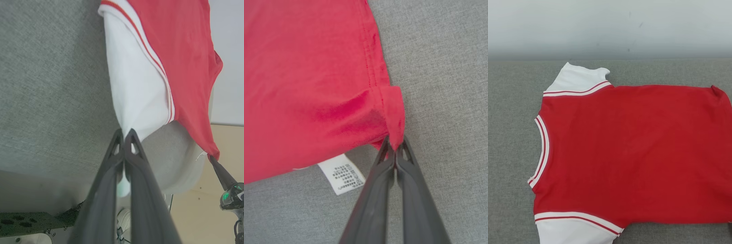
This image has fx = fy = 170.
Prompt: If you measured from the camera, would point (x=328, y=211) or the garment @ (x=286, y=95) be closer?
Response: point (x=328, y=211)

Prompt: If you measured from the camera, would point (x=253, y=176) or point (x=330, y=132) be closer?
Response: point (x=330, y=132)

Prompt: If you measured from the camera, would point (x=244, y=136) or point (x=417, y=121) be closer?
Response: point (x=417, y=121)

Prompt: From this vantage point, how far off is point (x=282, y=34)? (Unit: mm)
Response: 204 mm

